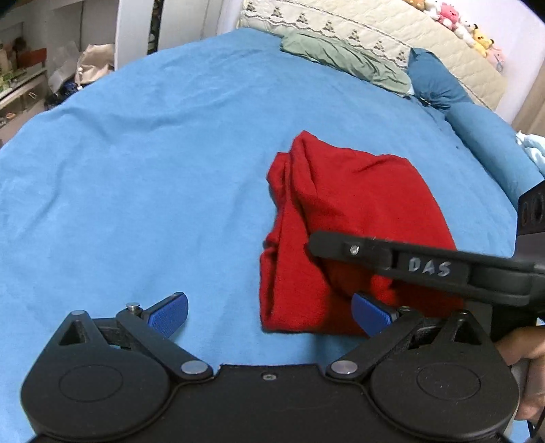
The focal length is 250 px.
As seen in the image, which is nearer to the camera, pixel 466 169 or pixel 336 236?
pixel 336 236

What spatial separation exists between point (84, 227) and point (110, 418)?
0.564 ft

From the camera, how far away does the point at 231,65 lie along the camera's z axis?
49.5 cm

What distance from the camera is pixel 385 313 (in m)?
0.10

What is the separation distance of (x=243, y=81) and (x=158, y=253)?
1.396 ft

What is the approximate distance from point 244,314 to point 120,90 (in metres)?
0.38

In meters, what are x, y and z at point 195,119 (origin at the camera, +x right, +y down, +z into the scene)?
(-0.100, -0.155, 0.295)

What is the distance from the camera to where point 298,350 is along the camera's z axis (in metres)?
0.15

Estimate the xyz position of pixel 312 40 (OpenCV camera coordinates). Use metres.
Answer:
(0.181, -0.866, 0.843)

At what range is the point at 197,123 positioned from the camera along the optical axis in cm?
28.9

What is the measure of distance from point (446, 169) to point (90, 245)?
0.66 metres

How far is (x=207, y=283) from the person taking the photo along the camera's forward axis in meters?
0.16

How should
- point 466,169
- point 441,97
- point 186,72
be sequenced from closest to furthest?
point 186,72 → point 466,169 → point 441,97

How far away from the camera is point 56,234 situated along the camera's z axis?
142 millimetres

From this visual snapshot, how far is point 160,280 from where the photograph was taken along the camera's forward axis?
0.15 m

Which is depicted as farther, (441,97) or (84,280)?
(441,97)

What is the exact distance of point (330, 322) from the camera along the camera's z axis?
0.519 feet
